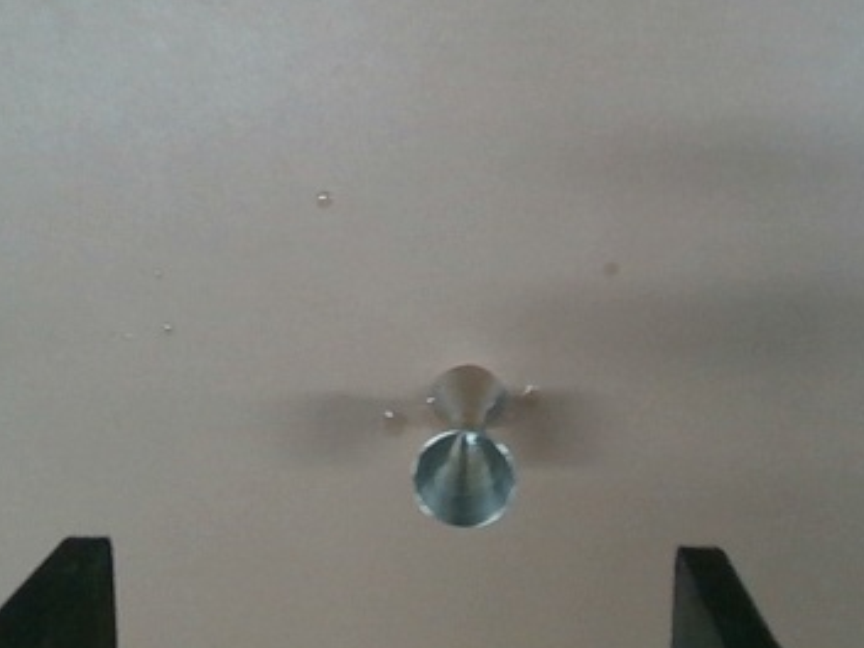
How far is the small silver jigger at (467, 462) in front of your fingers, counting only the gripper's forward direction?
284 mm.
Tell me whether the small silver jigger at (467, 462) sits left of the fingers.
No.
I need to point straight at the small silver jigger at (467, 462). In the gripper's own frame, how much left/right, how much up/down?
Right 16 mm / down 72 mm.
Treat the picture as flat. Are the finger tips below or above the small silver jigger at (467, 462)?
Below.
